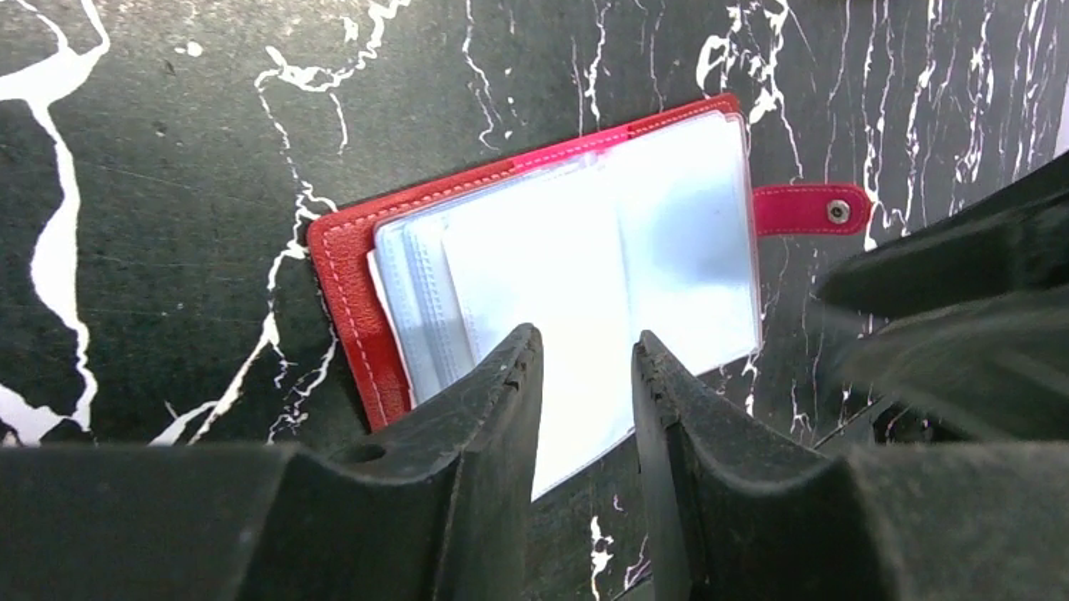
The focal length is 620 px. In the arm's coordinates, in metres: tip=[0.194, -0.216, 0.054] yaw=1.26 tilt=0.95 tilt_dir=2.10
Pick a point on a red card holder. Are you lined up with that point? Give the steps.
Red card holder: at (795, 209)
Spot straight below the gripper: (521, 314)
Offset right in the image ≈ 0.132 m
Offset up in the image ≈ 0.016 m
Image right, in the arm's axes = (cos(yaw), sin(yaw)) = (cos(1.26), sin(1.26)) = (0.306, 0.952)
Image up, in the arm's axes = (-sin(yaw), cos(yaw)) = (-0.952, 0.306)
Move = offset right × image right + offset up × image up = 0.132 × (0.306, 0.952) + 0.016 × (-0.952, 0.306) = (0.025, 0.131) m
Target = tip + move = (0.194, -0.216) + (0.025, 0.131) = (0.219, -0.085) m
Distance to move = √(0.025² + 0.131²) = 0.133 m
Lined up (within 0.02 m)? 0.133 ≥ 0.02, so no
